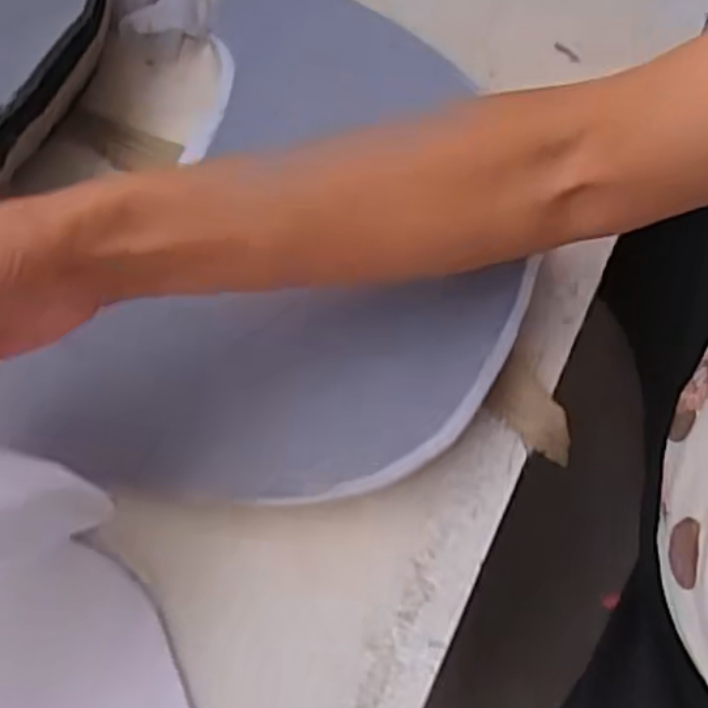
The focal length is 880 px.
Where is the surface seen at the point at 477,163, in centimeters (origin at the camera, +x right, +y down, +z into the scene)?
(5.0, -7.6, 34.1)

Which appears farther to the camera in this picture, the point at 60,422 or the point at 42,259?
the point at 60,422

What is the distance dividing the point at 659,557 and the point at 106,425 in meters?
0.297

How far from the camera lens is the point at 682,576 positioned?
17.75 inches

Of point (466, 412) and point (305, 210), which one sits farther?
point (466, 412)

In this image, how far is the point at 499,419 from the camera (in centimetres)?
43.0

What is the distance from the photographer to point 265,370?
0.431 metres

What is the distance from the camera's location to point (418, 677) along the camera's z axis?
402 millimetres

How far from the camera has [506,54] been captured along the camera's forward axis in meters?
0.496

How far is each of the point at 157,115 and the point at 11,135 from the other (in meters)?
0.085

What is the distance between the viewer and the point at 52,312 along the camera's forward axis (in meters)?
0.322

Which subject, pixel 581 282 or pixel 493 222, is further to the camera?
pixel 581 282

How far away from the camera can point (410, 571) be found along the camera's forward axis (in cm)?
41.2

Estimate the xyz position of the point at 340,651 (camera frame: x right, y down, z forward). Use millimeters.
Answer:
(-5, 128, 404)

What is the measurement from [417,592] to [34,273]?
0.219 meters

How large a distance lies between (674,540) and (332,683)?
0.191 metres

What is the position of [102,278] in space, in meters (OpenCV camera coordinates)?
(-0.090, -0.028, 0.324)

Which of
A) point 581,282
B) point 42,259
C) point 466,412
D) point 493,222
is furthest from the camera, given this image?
point 581,282

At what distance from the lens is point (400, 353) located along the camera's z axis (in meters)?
0.409

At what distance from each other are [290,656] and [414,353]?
0.464 ft

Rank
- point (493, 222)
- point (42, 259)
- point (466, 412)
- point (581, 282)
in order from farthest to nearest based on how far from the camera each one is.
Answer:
point (581, 282) → point (466, 412) → point (493, 222) → point (42, 259)

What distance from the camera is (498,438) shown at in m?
0.427

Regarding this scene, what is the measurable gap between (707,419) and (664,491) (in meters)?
0.049
